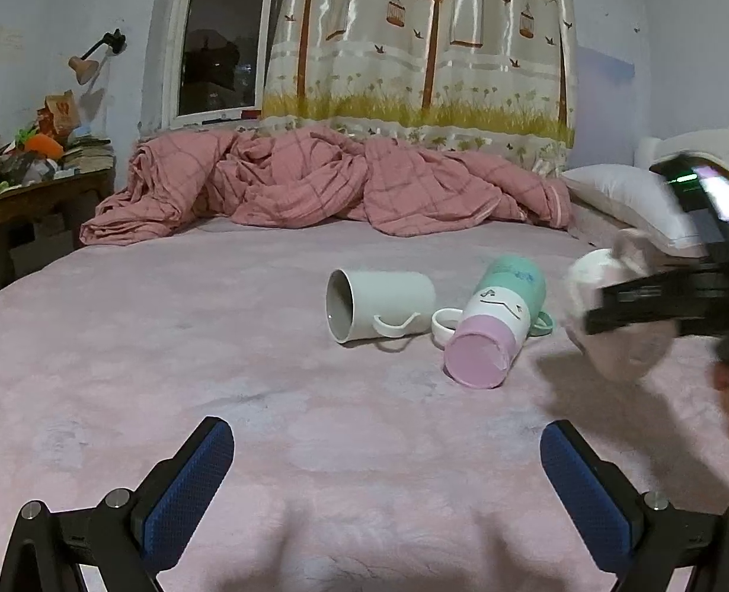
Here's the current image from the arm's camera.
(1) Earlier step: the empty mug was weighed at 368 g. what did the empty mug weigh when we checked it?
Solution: 368 g
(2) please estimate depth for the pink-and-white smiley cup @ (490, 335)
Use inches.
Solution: approx. 13 in
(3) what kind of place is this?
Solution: It's a bedroom, seen from just above the bed.
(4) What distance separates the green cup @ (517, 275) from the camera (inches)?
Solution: approx. 17 in
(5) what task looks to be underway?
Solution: It looks like cups are being picked up or arranged with grippers.
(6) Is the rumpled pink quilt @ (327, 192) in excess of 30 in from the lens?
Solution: yes
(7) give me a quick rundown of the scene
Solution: Several cups are lying on a pale pink sheet, with a bunched-up pink plaid blanket behind them. A second black gripper or tool is coming in from the right next to a blurry white item. Behind that are patterned curtains, a window, and a cluttered table on the left.
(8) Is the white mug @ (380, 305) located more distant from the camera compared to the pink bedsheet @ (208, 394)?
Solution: yes
